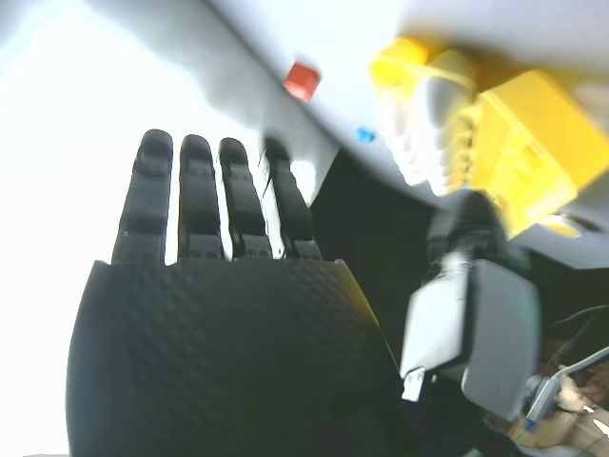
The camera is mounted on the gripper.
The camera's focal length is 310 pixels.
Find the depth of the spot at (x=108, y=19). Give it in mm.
314 mm.
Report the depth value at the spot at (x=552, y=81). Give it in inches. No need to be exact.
8 in.
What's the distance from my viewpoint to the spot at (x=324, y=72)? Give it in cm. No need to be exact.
38 cm.
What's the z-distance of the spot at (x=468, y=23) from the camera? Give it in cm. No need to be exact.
20 cm.
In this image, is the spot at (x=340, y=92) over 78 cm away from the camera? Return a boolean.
False
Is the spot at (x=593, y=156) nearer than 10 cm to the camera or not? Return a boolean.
False
